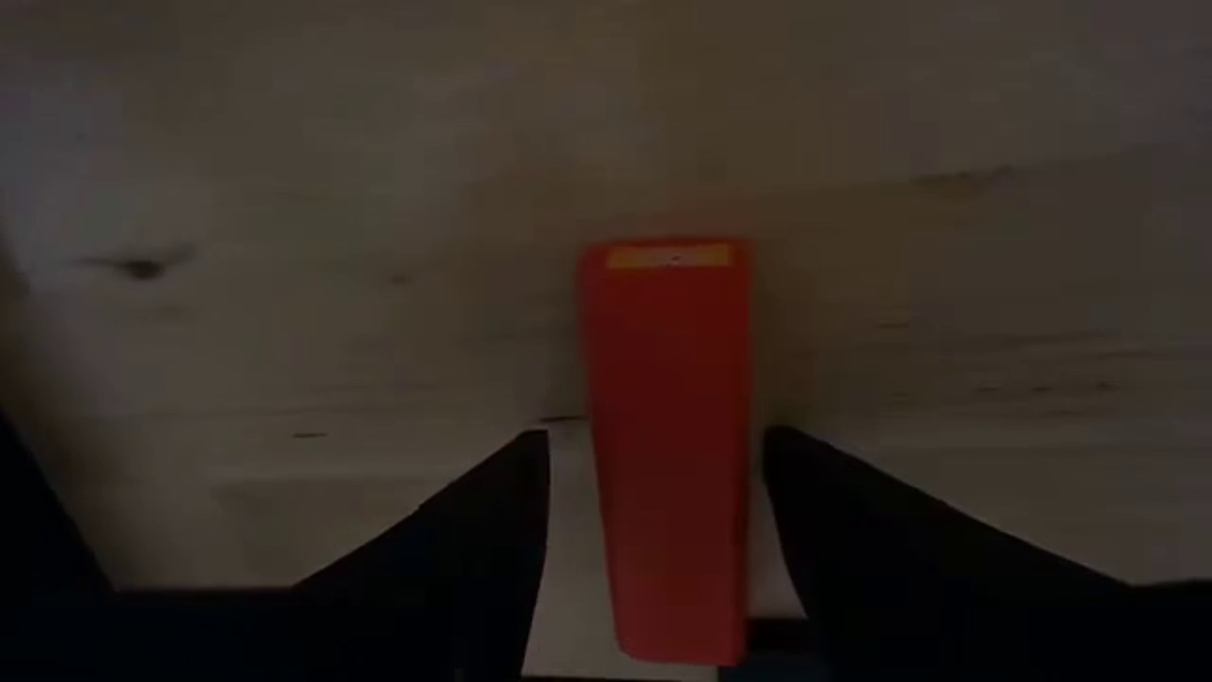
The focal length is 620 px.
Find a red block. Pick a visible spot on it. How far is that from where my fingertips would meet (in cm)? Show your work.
Where the fingertips would meet: at (667, 454), depth ≈ 11.0 cm
Red block: at (663, 287), depth ≈ 8.0 cm
Ahead = object depth - fingertip depth = 8.0 - 11.0 = -3.0 cm
Right of the fingertips ≈ -0.3 cm
Down from the fingertips ≈ -2.7 cm
Distance = √(ahead² + right² + down²) = √((-3.0)² + (-0.3)² + (-2.7)²) = 4.0 cm
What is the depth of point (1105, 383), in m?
0.086
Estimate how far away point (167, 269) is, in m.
0.110
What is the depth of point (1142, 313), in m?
0.081
